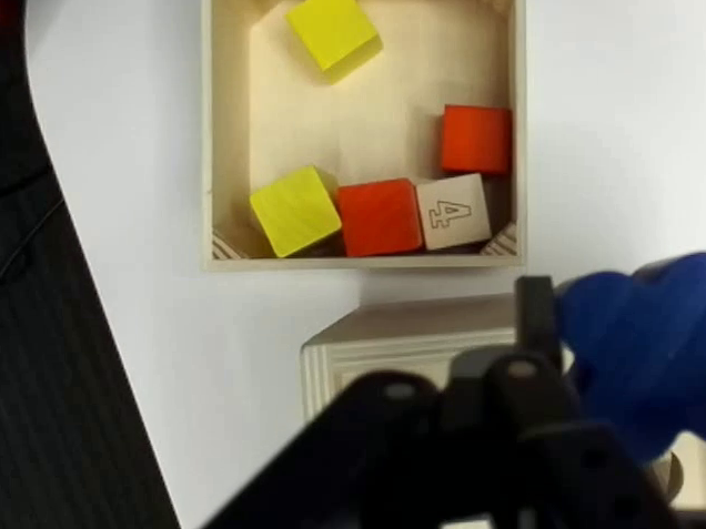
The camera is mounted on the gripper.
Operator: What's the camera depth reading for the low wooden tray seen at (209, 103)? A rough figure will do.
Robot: 13 in.
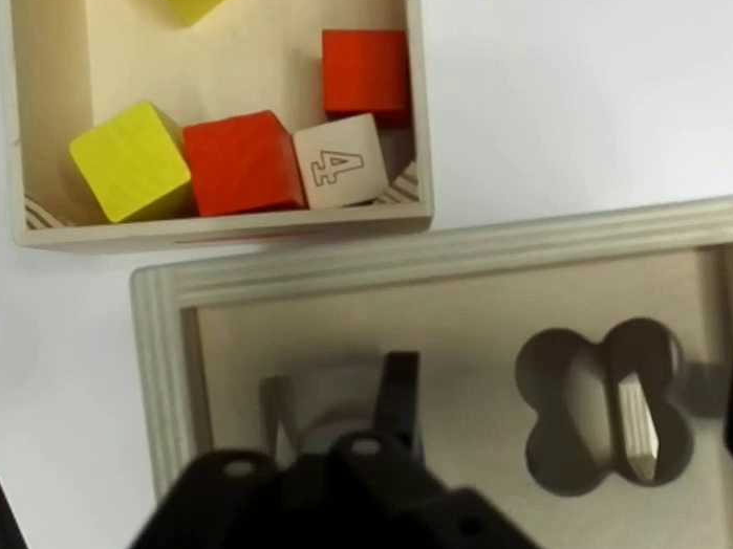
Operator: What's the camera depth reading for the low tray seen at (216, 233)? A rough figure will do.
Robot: 10 in.
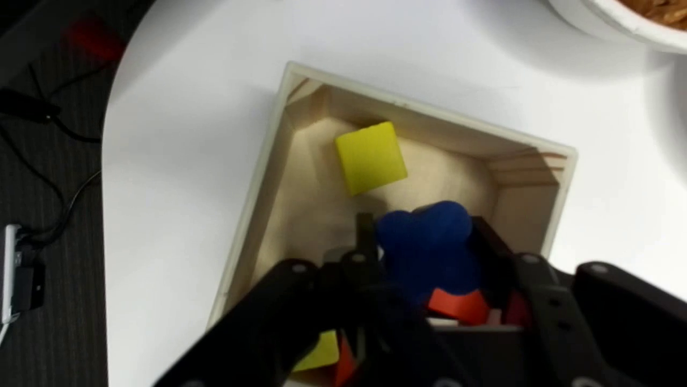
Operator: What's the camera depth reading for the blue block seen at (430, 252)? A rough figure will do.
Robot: 6 in.
